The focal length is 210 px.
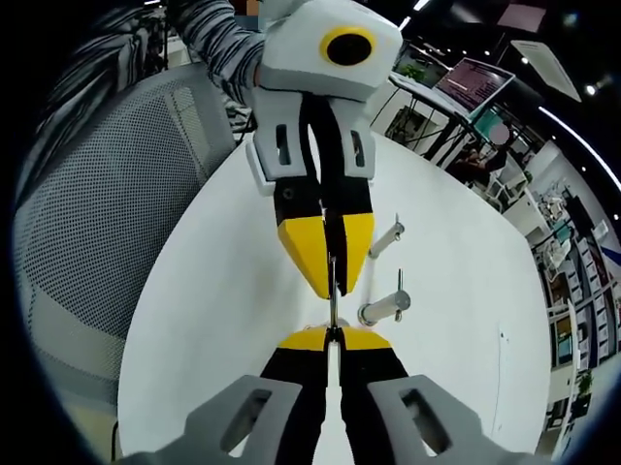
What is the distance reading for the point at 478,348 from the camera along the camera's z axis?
23.3 centimetres

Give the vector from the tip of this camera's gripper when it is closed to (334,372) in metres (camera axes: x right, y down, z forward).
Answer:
(0.007, 0.070, 0.043)

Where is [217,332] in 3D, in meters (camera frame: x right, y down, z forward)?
(-0.097, 0.088, 0.157)

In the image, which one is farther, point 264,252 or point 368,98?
point 264,252

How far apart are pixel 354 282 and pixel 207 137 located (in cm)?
29.5

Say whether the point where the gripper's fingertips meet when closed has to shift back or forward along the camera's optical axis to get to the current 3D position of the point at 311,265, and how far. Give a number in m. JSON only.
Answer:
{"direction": "back", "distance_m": 0.023}

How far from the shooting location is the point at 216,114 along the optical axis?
241mm

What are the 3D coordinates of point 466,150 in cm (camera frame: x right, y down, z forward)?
(160.8, -97.4, 175.0)

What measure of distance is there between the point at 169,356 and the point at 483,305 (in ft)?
1.57

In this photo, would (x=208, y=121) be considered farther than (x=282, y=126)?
Yes

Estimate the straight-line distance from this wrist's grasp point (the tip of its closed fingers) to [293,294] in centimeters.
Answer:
8.4

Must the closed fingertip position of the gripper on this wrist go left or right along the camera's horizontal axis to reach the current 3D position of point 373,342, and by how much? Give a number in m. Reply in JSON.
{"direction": "right", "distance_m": 0.020}

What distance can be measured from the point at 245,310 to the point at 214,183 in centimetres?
17.2

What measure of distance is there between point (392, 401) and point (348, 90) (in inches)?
6.11

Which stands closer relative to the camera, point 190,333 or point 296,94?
point 296,94

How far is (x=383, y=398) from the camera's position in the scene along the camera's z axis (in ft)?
0.15

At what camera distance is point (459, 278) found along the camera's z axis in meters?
0.30

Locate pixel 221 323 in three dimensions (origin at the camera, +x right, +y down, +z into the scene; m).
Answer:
(-0.094, 0.080, 0.163)

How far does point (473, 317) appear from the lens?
0.870 feet

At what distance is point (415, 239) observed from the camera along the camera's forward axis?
30.8 cm

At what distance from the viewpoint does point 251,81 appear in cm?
11.4

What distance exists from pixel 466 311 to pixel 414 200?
0.23 m

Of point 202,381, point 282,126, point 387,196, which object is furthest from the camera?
point 387,196

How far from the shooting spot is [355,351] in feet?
0.27

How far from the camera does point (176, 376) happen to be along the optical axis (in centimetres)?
11.7

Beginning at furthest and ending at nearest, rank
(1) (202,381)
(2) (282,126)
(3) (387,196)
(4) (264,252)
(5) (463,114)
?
(5) (463,114) → (3) (387,196) → (4) (264,252) → (1) (202,381) → (2) (282,126)

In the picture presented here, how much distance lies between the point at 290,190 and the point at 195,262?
0.495ft
